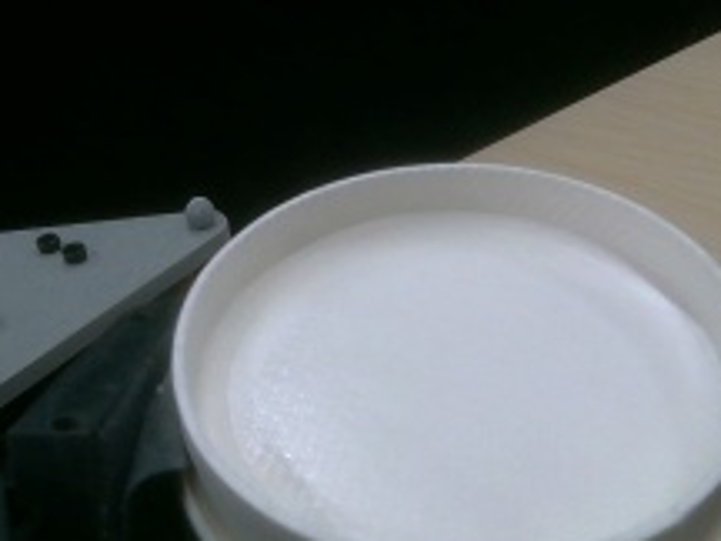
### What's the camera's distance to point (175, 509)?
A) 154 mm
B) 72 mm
B

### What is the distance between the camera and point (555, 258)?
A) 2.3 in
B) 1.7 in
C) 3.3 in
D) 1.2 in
C

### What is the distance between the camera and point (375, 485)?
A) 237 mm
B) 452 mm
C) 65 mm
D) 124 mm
C

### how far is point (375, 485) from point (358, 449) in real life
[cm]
0.4 cm

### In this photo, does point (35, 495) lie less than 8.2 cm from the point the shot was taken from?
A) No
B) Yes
B

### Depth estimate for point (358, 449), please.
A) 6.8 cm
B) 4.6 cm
A

